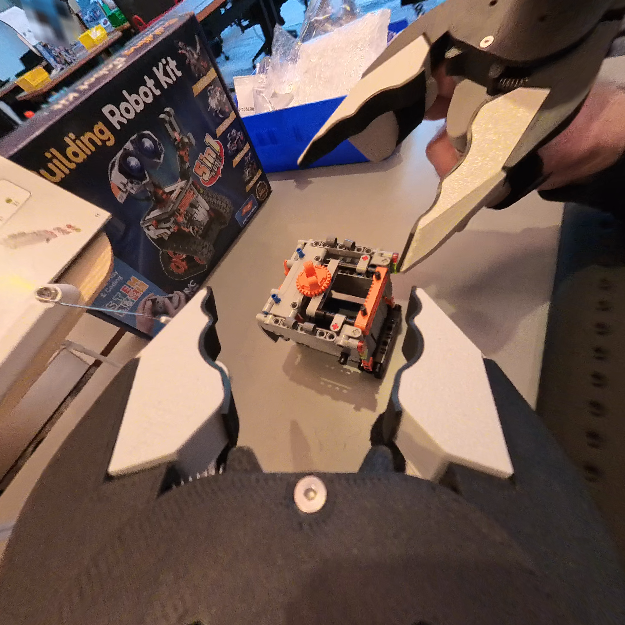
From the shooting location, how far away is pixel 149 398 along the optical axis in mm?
72

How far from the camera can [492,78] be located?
0.136 m

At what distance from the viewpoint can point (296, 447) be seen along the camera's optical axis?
250 millimetres

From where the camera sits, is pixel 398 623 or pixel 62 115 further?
pixel 62 115

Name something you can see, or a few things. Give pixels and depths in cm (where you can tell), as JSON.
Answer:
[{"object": "orange toothed gear wheel", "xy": [312, 279], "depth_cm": 19.9}, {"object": "grey tabletop", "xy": [338, 209], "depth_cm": 39.7}, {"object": "boxy grey-and-black brick-built model", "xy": [329, 309]}, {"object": "orange toothed rail", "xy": [372, 301], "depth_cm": 19.3}]

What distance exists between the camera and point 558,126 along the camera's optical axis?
0.119m

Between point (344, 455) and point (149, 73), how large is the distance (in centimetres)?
42.3

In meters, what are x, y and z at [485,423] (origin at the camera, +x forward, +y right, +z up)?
(0.066, 0.043, -0.028)

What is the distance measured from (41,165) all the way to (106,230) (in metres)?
0.068

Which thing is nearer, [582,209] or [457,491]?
[457,491]

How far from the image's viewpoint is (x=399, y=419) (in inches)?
2.70

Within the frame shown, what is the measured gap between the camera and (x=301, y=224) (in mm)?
405

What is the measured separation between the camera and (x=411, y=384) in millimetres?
76

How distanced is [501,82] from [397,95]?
5.6 cm

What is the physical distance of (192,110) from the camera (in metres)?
0.313

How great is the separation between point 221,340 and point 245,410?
10.1 cm

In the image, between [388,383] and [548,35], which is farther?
[388,383]

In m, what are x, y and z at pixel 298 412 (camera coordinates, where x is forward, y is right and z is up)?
(0.266, -0.014, -0.101)
